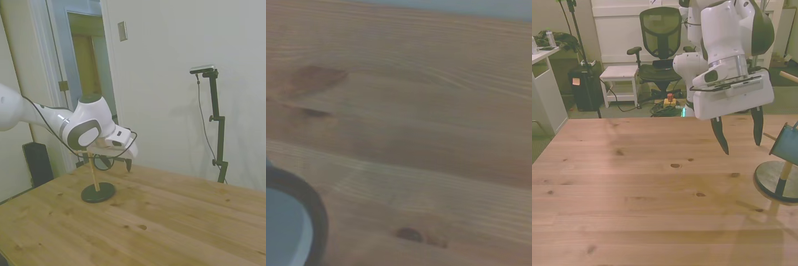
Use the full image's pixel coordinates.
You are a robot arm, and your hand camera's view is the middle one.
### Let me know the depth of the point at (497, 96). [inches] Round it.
I'd estimate 14 in.

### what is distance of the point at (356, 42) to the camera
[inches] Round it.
I'd estimate 16 in.

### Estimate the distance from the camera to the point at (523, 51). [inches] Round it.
The camera is 15 in from the point at (523, 51).

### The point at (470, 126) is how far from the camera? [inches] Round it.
It's 14 in away.

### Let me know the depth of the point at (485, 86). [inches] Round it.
Close to 15 in.

